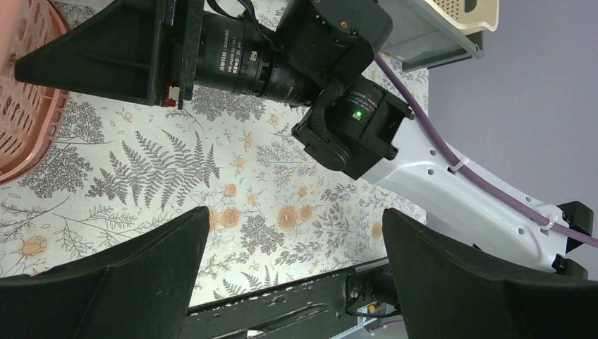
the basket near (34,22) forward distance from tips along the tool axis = 131 mm.
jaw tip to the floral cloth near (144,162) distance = 284 mm.
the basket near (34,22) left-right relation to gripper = Left.
